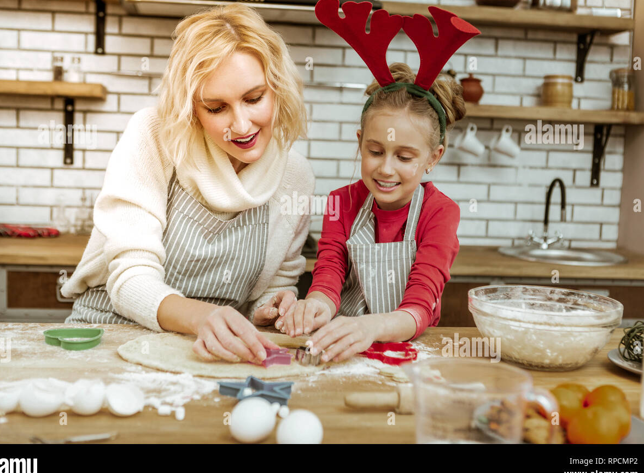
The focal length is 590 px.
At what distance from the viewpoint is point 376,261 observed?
165 cm

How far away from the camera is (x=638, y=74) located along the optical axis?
3.30 m

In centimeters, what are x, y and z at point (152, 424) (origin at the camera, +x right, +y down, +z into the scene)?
(-25, 28, 87)

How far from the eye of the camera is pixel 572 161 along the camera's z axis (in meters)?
3.40

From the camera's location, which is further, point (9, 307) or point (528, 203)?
point (528, 203)

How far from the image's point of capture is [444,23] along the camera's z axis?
4.51 ft

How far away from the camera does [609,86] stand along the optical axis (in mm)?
3396

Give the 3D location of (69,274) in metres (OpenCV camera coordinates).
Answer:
(-1.08, 0.16, 2.50)

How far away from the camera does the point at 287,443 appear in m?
0.80

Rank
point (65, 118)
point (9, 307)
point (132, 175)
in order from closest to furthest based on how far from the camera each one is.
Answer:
point (132, 175) → point (9, 307) → point (65, 118)

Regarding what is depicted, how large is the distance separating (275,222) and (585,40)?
95.0 inches

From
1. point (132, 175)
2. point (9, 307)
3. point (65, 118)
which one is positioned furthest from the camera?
point (65, 118)

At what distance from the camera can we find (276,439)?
838 millimetres

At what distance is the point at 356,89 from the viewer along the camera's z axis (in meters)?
3.18

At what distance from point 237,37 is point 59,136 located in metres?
1.92

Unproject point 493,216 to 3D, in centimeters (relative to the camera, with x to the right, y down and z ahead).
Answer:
(97, -12, 336)

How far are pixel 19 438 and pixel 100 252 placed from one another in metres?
0.90

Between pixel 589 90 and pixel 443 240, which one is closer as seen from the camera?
pixel 443 240

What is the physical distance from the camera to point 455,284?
8.71ft

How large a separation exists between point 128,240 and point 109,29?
2.00 meters

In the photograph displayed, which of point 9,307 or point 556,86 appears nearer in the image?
point 9,307

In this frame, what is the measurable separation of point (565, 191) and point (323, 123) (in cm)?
141
